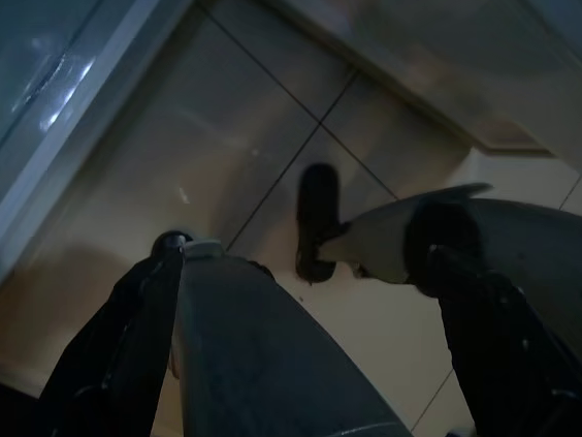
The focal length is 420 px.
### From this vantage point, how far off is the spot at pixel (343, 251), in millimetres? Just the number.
560

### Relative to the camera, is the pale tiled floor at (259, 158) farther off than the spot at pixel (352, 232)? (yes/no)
yes

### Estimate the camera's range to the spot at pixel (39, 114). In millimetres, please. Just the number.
273

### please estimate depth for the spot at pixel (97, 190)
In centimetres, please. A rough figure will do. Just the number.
54

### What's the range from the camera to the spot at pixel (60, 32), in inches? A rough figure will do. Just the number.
11

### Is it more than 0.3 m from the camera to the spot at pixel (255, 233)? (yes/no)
yes

